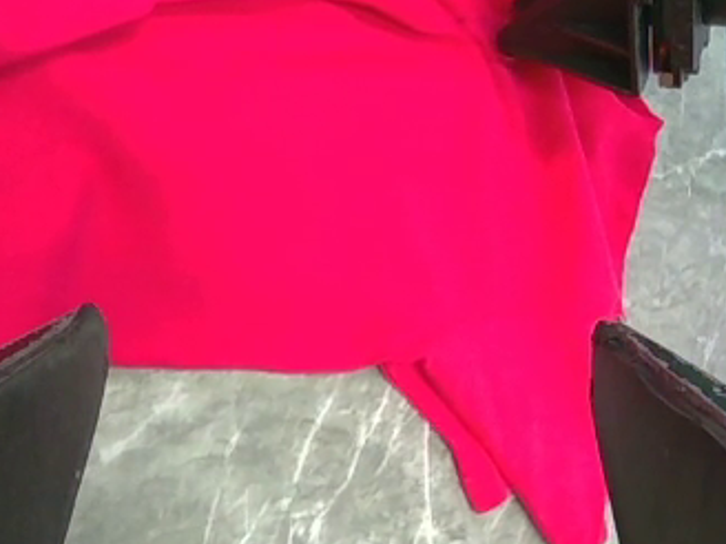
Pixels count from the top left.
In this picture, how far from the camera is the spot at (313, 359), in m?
Looks like 0.374 metres.
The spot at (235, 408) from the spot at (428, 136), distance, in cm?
I'd say 16.0 centimetres.
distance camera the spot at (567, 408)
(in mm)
Roughly 487 millimetres.
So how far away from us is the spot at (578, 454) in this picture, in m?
Its depth is about 0.491 metres.
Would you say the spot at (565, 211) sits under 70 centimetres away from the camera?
yes
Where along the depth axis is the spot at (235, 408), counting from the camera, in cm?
Around 35.3 centimetres.
